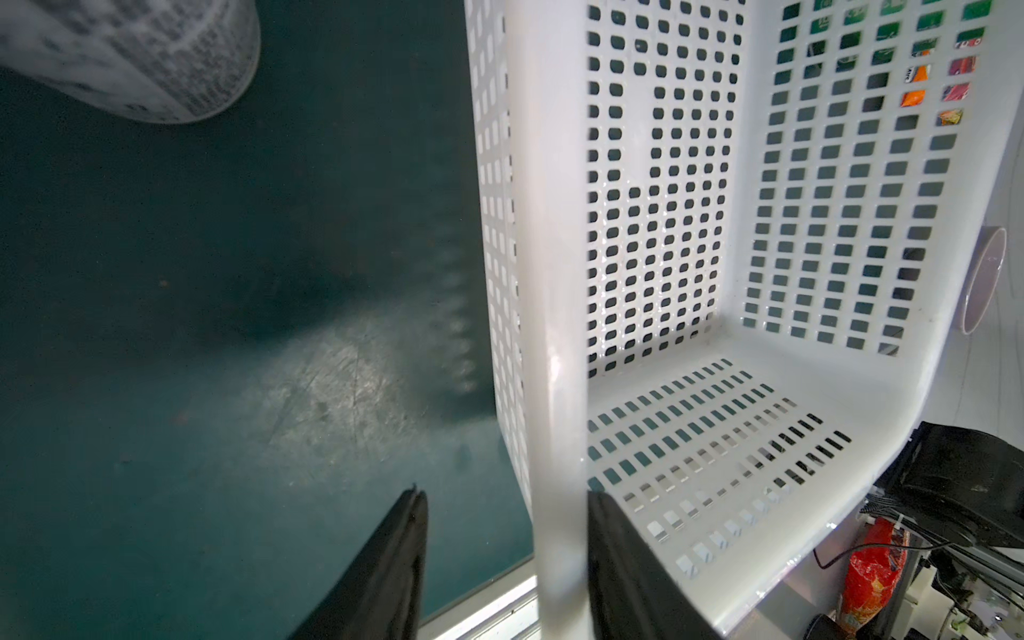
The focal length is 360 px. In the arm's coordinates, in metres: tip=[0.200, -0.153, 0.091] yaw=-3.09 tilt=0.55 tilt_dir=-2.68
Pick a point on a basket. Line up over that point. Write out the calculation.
Basket: pixel (553, 332)
Spot straight below the gripper: (508, 514)
Gap right in the image ≈ -0.003 m
Gap up in the image ≈ 0.054 m
Image right, in the arm's axes = (cos(yaw), sin(yaw)) = (cos(-3.09), sin(-3.09)) = (-0.999, -0.052)
Image up, in the arm's axes = (-sin(yaw), cos(yaw)) = (0.052, -0.999)
Move = gap right × image right + gap up × image up = -0.003 × (-0.999, -0.052) + 0.054 × (0.052, -0.999) = (0.006, -0.054) m
Target = tip + move = (0.200, -0.153) + (0.006, -0.054) = (0.206, -0.207) m
Distance to move = √(0.006² + (-0.054)²) = 0.054 m
Lined up already (within 0.02 m)? 0.054 ≥ 0.02, so no
